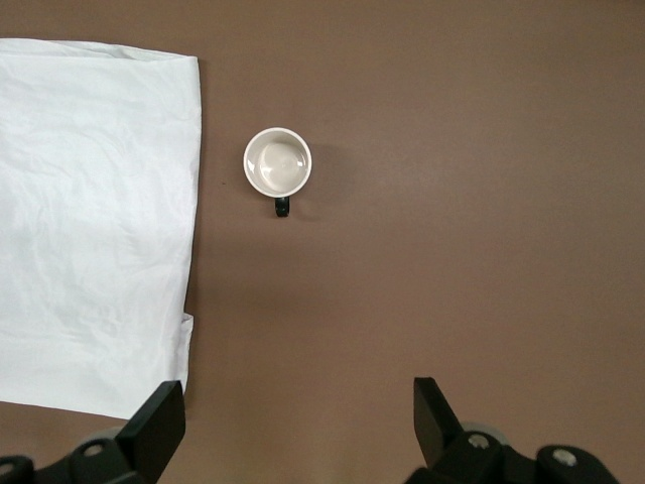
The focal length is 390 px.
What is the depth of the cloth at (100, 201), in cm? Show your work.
True size ≈ 60.4 cm
Opposite edges: (100, 44), (100, 413)
Size in pixels = 413 − 44 = 369 px
Distance = focal length × true size / size in pixels = 390 × 60.4 / 369 = 63.8 cm
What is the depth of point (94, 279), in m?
0.642
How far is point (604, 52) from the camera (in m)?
0.584
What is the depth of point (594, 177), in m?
0.605
